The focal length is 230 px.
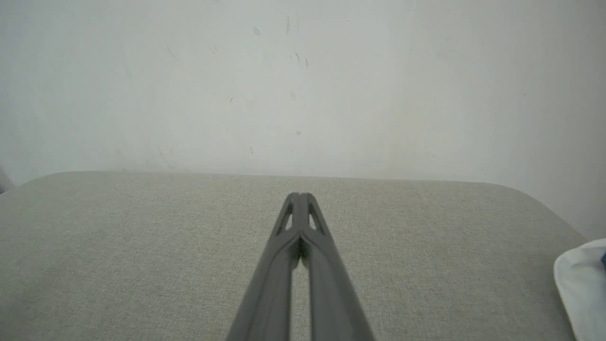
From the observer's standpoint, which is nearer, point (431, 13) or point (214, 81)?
point (431, 13)

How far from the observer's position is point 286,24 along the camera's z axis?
0.44 metres

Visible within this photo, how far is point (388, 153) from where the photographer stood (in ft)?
1.78

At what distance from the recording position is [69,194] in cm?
42.3

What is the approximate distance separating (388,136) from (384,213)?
24.9 cm

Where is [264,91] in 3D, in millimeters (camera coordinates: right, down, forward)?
(-79, -173, 517)

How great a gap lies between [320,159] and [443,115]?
28.4 centimetres

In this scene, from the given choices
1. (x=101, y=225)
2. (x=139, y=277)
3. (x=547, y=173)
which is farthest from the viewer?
(x=547, y=173)

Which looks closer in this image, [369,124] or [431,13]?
[431,13]

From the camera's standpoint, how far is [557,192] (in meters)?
0.52

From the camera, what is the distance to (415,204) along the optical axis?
348 mm

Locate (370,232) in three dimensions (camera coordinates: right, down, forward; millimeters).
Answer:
(89, 80, 294)

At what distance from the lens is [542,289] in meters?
0.22

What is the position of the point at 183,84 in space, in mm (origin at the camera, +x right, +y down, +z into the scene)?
(-271, -197, 538)

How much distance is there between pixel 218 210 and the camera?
1.134 ft

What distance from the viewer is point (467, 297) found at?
0.21 meters

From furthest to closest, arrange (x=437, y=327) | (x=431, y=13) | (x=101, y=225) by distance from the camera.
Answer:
(x=431, y=13)
(x=101, y=225)
(x=437, y=327)

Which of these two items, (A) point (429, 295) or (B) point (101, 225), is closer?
(A) point (429, 295)

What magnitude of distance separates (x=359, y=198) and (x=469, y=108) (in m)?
0.32

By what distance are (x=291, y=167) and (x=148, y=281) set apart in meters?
0.41

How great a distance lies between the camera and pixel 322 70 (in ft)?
1.56

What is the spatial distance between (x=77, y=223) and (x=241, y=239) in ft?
0.85

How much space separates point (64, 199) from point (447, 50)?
2.465 ft
